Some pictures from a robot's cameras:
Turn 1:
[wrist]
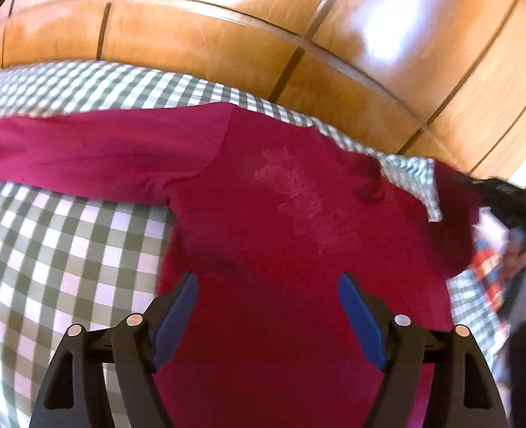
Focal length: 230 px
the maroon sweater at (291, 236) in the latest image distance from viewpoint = 18.7 centimeters
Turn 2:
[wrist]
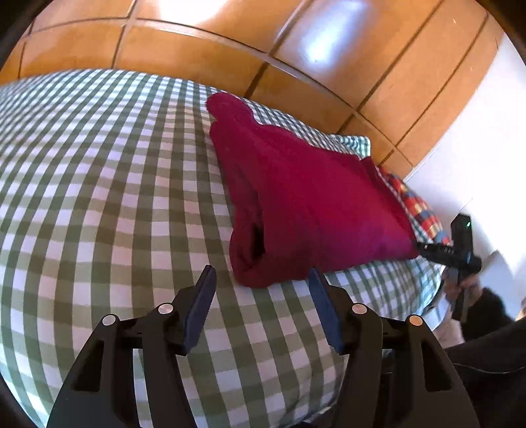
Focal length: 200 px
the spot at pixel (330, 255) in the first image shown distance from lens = 19.5 centimeters
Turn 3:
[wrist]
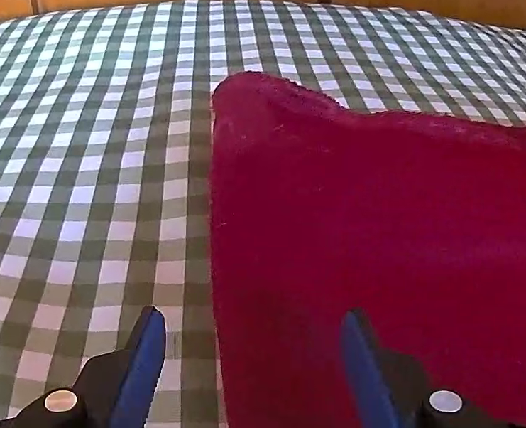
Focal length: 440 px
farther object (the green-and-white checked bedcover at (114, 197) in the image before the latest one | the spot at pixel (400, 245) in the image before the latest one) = the spot at pixel (400, 245) in the image before the latest one
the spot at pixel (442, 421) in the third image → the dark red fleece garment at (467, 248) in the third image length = 15.6 centimeters
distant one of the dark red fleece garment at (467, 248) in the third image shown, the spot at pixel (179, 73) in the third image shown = the spot at pixel (179, 73) in the third image shown
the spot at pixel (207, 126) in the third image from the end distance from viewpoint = 21.4 centimeters
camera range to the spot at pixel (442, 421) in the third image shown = 7.1 centimeters
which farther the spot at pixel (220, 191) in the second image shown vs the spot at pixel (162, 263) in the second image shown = the spot at pixel (220, 191) in the second image shown
